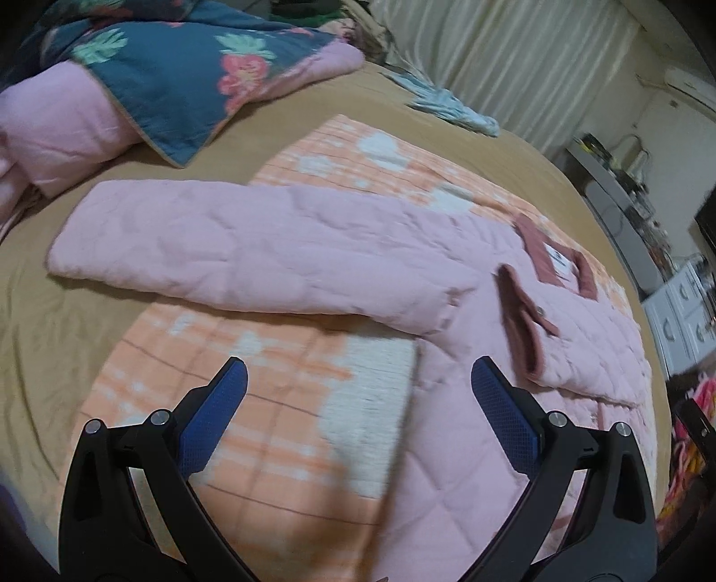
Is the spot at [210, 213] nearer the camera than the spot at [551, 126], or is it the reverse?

spot at [210, 213]

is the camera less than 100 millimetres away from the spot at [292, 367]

nope

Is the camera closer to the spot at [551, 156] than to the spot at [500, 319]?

nope

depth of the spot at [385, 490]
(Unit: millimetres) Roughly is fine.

163

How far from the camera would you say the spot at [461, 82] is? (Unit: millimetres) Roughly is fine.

1867

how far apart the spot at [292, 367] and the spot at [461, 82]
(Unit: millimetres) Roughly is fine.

2716

